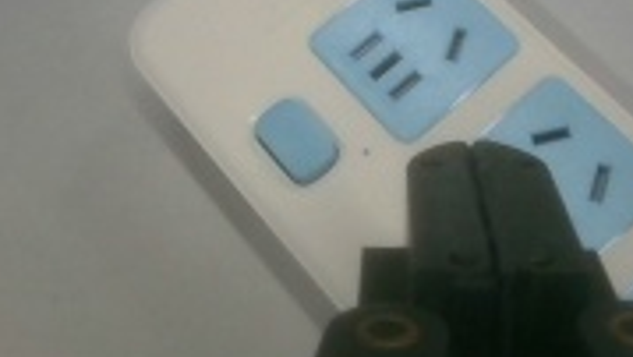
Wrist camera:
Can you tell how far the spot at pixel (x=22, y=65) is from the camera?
About 8.5 inches.
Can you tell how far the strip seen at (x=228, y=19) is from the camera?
About 6.9 inches.
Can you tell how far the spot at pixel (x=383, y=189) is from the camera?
About 6.2 inches.
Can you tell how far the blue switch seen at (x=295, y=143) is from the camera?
About 6.4 inches.
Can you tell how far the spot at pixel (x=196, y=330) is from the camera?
About 7.4 inches.
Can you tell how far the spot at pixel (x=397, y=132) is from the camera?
About 6.3 inches.
